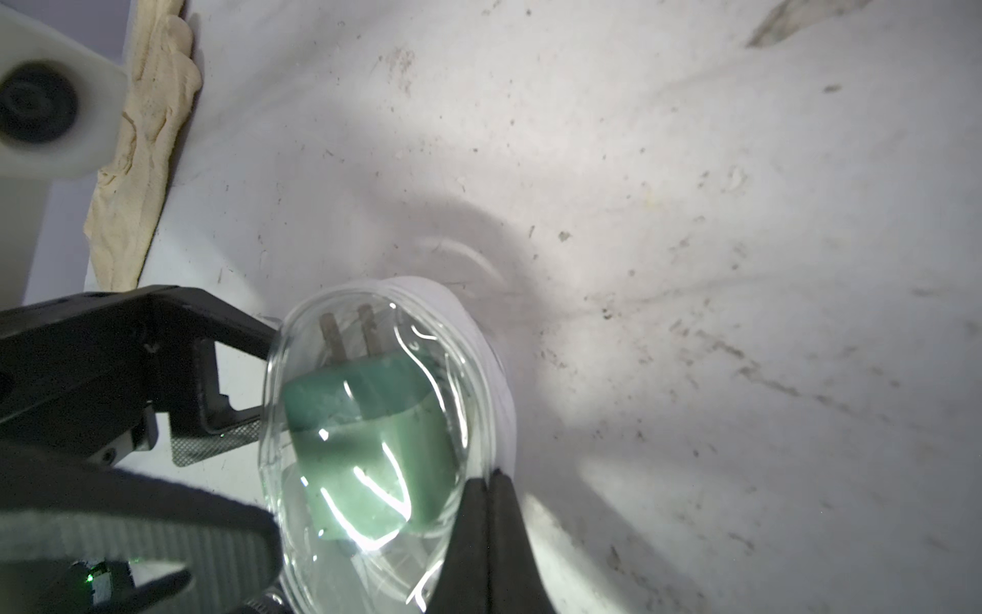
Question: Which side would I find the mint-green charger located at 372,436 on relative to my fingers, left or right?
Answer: Left.

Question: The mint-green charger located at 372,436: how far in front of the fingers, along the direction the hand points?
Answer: Roughly 0.7 cm.

